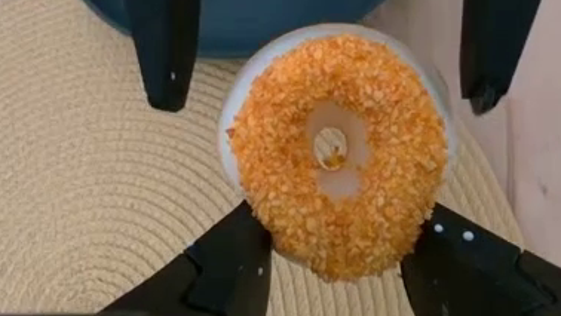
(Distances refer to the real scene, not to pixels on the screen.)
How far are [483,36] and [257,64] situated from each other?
4.2cm

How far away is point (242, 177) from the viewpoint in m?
0.090

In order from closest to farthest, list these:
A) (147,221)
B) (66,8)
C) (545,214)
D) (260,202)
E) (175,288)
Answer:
1. (175,288)
2. (260,202)
3. (545,214)
4. (147,221)
5. (66,8)

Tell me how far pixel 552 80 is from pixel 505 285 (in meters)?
0.184

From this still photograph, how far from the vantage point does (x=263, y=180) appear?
88 millimetres

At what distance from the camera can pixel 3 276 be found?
224 mm

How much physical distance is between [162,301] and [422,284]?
1.97 inches

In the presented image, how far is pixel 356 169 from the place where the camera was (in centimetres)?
9.2

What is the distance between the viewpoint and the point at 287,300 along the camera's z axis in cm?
20.4

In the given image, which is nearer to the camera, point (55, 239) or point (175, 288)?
point (175, 288)

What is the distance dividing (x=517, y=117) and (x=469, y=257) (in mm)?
162

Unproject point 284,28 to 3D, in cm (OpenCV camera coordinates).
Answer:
(0.2, -6.2, 22.6)

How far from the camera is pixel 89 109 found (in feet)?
0.788

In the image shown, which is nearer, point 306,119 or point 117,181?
point 306,119

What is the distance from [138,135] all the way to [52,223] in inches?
2.21

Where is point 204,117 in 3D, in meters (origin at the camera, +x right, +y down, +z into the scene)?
(-0.036, -0.019, 0.230)

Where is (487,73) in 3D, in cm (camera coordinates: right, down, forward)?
(3.8, -1.6, 8.7)

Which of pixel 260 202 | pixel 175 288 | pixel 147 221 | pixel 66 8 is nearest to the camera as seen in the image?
pixel 175 288

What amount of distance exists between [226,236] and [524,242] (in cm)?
16.0

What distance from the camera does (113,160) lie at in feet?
0.758

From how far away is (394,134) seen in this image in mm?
88

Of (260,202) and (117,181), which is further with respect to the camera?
(117,181)

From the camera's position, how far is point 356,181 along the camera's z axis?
0.091 m
